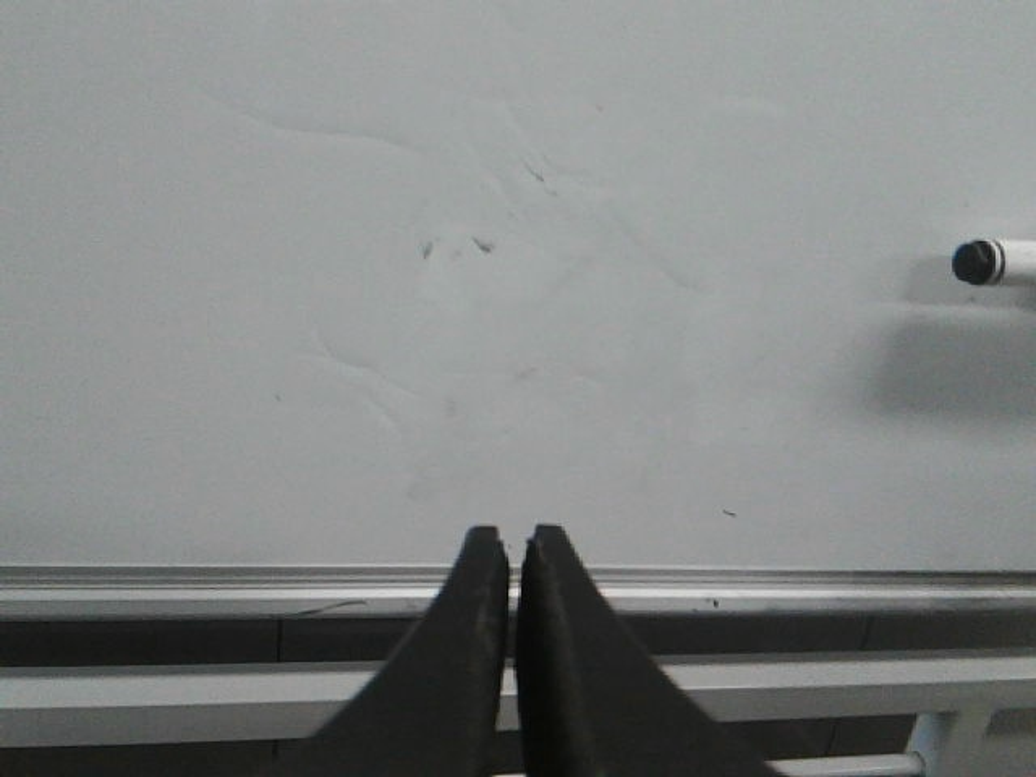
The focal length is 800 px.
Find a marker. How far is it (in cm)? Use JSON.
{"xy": [983, 263], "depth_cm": 27.1}
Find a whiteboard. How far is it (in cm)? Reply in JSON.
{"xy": [376, 275], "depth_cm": 24.5}
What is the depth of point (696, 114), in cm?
24.3
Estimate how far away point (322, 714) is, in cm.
30.0
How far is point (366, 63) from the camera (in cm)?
22.2
